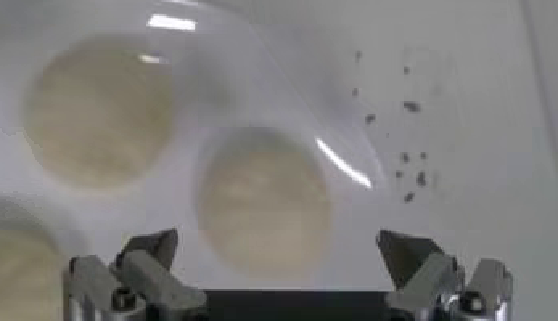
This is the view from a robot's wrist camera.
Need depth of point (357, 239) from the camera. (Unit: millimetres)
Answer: 357
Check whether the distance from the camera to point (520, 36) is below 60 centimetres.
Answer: Yes
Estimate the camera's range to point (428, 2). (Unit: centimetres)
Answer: 40.8
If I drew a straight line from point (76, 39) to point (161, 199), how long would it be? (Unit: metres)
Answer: 0.106
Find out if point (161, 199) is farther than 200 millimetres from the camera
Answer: Yes
